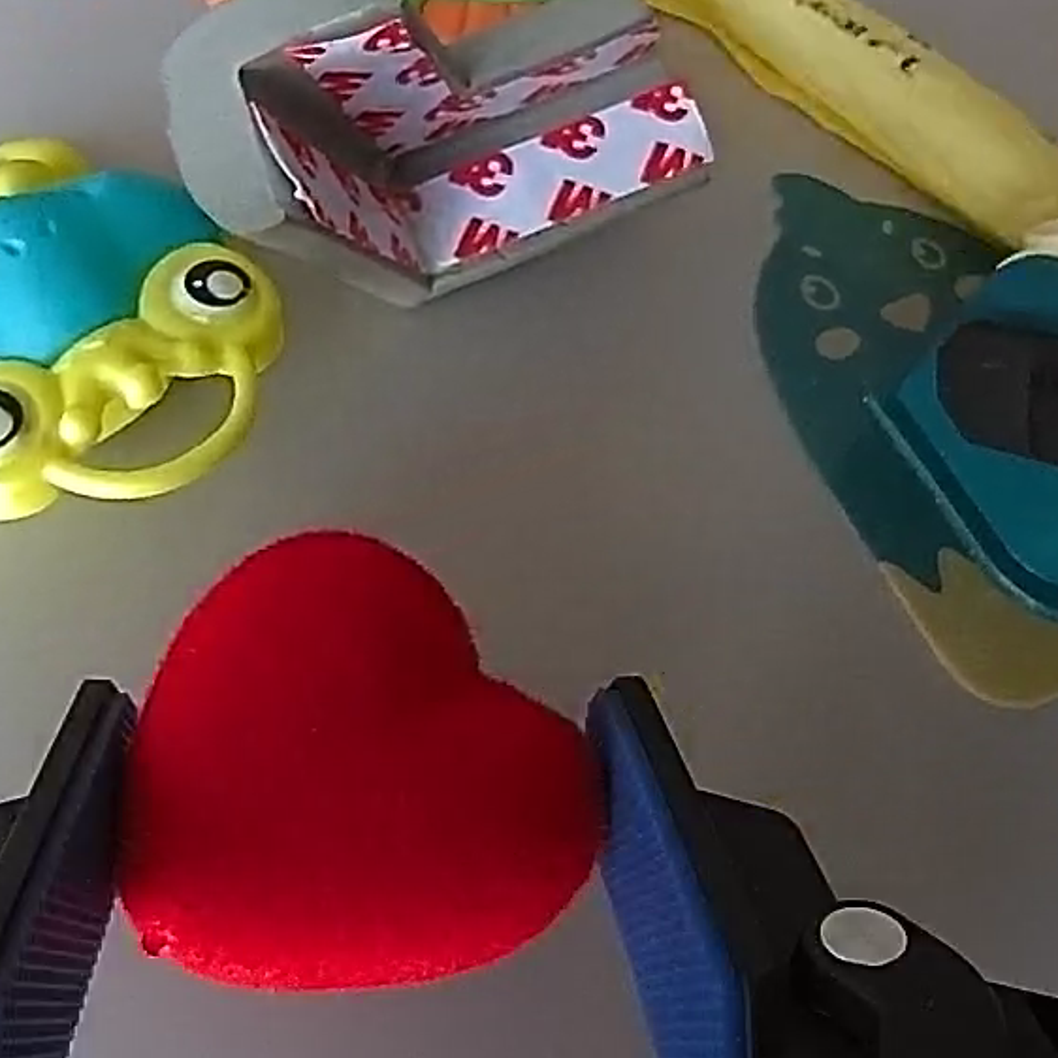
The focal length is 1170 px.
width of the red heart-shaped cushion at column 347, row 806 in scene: 4 centimeters
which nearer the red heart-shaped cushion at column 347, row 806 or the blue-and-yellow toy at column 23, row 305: the red heart-shaped cushion
